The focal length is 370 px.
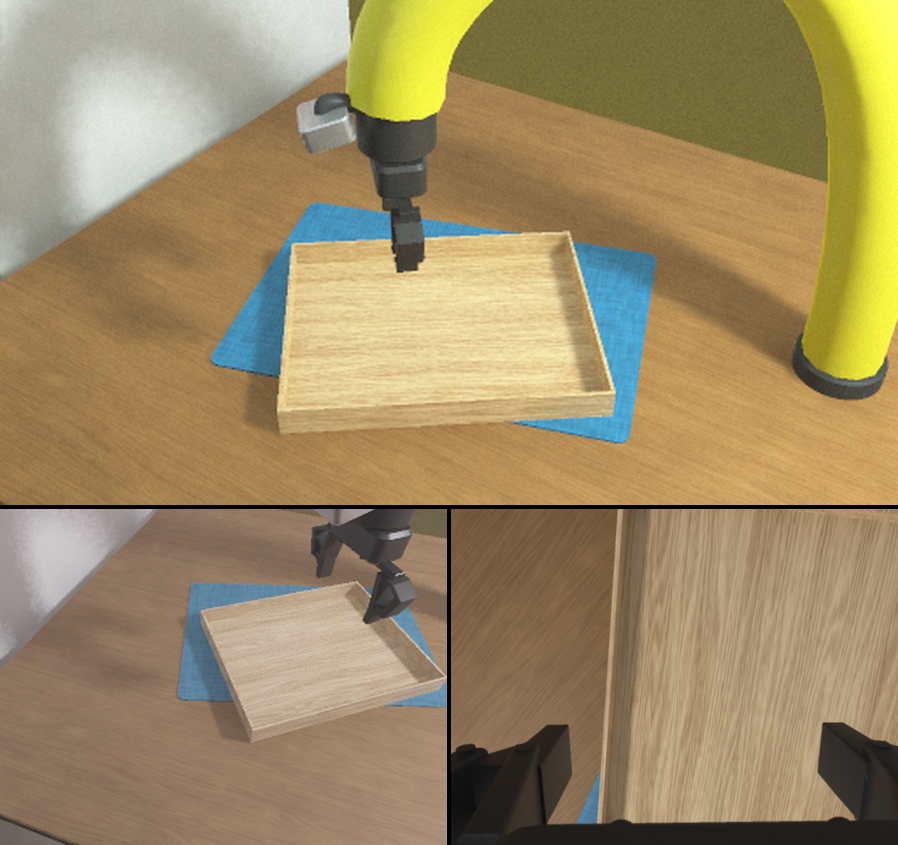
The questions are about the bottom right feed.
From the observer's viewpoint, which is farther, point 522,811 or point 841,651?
point 841,651

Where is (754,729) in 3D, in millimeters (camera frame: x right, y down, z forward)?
(69, 46, 320)

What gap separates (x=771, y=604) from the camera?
294 mm

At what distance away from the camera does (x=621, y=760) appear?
32.3 centimetres

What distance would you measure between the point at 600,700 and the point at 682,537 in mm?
149

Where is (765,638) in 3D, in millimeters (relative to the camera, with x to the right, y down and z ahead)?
(75, -31, 301)

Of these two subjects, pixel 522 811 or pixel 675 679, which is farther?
pixel 675 679

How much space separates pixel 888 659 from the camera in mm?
308

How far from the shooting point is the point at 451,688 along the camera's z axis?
30.9cm

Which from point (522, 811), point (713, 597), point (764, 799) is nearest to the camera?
point (522, 811)

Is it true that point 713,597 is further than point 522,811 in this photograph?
Yes

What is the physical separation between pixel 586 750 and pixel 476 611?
0.146 metres

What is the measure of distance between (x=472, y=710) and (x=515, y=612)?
94 millimetres

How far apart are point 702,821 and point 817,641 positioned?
0.191 metres

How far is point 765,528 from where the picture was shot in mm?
280

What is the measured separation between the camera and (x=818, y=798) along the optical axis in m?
0.338

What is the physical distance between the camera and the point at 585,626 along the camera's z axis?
299mm

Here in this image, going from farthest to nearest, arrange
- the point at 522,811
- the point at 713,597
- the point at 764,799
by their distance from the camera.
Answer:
the point at 764,799, the point at 713,597, the point at 522,811

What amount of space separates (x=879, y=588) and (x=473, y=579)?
0.322 meters

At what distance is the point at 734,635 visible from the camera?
29.9 cm

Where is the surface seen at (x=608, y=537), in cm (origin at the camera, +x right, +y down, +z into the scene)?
(-5.2, -10.9, 28.4)

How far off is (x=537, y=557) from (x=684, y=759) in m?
0.206

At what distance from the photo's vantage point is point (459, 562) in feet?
0.935
